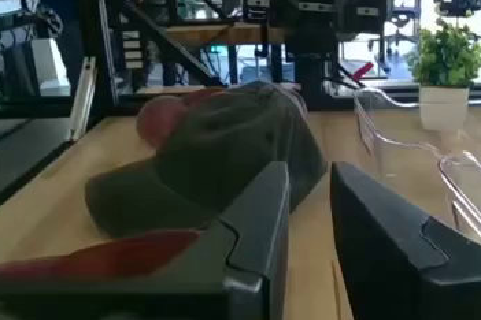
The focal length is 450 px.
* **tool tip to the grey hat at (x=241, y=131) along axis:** 32 cm
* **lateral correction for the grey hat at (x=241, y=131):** left
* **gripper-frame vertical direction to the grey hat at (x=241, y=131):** down
